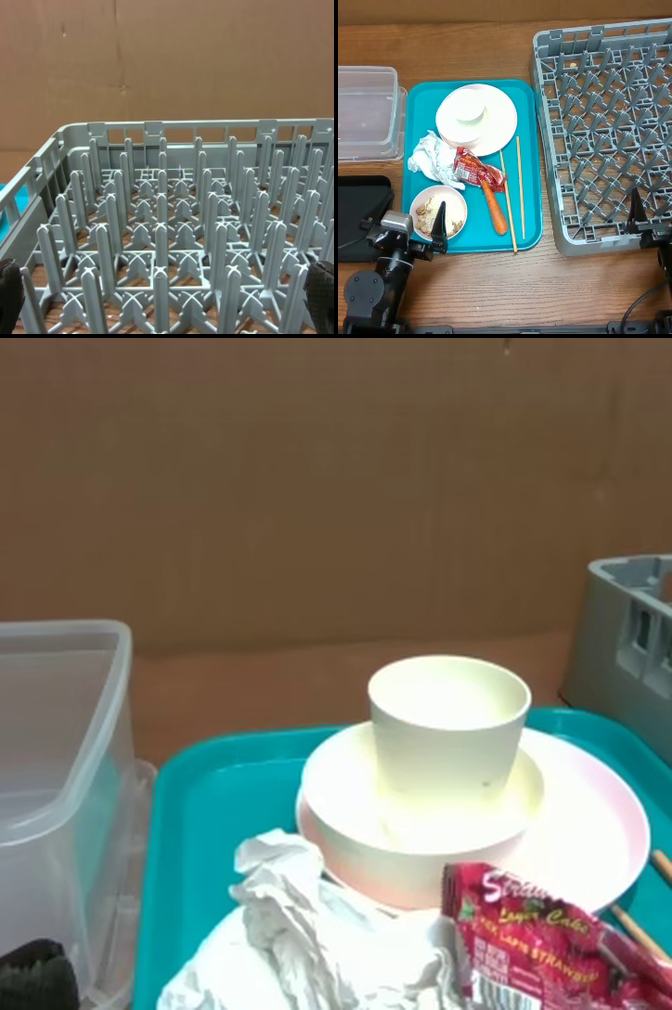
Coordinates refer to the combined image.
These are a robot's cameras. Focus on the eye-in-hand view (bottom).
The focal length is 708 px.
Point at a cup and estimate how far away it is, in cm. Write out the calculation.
Location: (449, 729)
Endpoints: (373, 731), (521, 731)
Size in pixels = 521 - 373 = 148 px
True size ~ 6.7 cm
Depth = focal length * true size / size in pixels = 708 * 6.7 / 148 = 32.1 cm
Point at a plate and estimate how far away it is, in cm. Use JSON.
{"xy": [597, 827], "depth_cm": 38.6}
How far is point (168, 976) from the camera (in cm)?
29.2
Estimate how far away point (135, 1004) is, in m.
0.270
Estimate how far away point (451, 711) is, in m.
0.338
